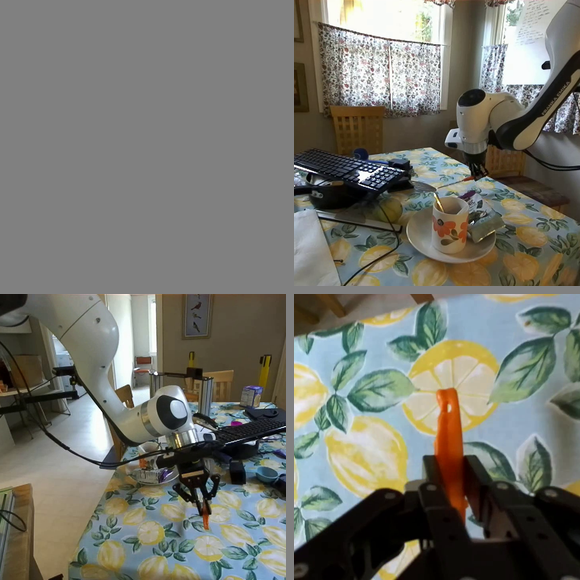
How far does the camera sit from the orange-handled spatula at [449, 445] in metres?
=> Approximately 0.162 metres
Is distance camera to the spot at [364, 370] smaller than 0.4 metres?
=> Yes
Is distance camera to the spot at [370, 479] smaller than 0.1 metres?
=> No
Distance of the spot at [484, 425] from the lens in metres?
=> Approximately 0.221 metres
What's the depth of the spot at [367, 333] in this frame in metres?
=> Approximately 0.254 metres
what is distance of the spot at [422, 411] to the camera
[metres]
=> Approximately 0.234 metres
